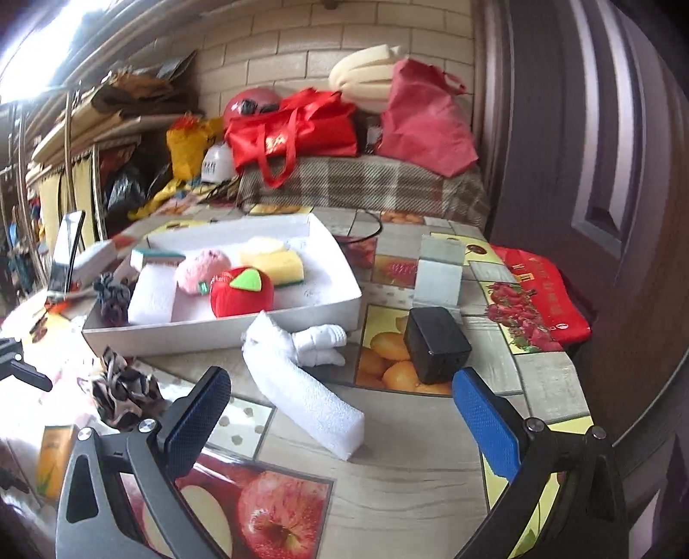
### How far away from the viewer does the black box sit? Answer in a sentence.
The range from the camera to the black box is 20.4 cm.

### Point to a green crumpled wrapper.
The camera can't see the green crumpled wrapper from here.

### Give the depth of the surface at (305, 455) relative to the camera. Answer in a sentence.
The distance from the camera to the surface at (305, 455) comes out to 15.3 cm.

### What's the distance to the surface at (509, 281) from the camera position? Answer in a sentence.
The camera depth at the surface at (509, 281) is 35.2 cm.

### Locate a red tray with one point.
I'd need a view that shows the red tray, and this one doesn't.

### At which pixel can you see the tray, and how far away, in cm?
(224, 335), 22.1 cm

